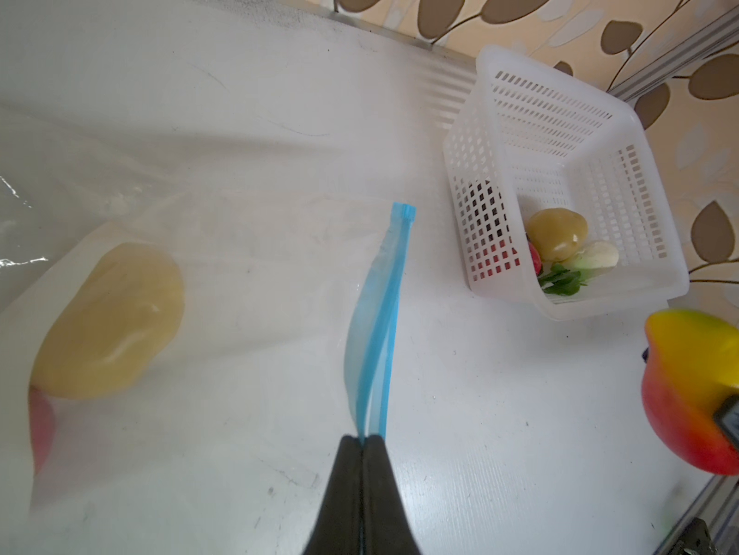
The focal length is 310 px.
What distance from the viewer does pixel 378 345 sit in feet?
0.315

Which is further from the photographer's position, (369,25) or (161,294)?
(369,25)

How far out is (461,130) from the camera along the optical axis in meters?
0.358

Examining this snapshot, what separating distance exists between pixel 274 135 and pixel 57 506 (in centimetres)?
29.5

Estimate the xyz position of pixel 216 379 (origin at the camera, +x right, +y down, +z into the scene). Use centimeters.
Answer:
(-11.6, 7.2, 23.0)

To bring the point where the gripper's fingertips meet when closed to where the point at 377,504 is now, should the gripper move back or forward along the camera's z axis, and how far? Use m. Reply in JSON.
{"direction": "back", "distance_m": 0.026}

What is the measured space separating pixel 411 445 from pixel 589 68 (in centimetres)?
73.3

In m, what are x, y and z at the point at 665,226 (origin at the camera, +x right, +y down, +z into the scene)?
(0.421, -0.068, 0.448)

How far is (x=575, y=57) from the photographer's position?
576 mm

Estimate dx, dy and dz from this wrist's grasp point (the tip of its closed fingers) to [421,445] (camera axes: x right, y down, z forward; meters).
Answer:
(0.053, 0.101, 0.207)

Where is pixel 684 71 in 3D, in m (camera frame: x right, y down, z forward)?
(0.631, -0.386, 0.633)

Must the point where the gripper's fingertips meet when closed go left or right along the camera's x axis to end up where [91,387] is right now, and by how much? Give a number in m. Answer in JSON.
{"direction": "left", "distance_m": 0.160}

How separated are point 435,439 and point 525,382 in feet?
0.504

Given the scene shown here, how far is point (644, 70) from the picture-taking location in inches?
25.66

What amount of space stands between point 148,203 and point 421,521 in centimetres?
34.5

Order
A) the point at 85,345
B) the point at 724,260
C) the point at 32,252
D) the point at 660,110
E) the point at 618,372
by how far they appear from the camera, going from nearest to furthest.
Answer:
the point at 85,345
the point at 32,252
the point at 618,372
the point at 724,260
the point at 660,110

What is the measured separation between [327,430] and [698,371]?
0.239 meters

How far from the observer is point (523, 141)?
453 millimetres

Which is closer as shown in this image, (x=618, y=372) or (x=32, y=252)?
(x=32, y=252)

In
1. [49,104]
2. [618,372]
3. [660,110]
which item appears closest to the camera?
[49,104]

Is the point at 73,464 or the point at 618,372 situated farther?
the point at 618,372

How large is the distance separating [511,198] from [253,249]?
23.1cm

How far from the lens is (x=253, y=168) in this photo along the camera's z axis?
27.9cm

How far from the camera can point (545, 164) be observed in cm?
50.7

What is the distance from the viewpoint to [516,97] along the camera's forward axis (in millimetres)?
377

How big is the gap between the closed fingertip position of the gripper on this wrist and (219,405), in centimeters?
17.7

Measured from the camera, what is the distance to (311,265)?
28.6 cm
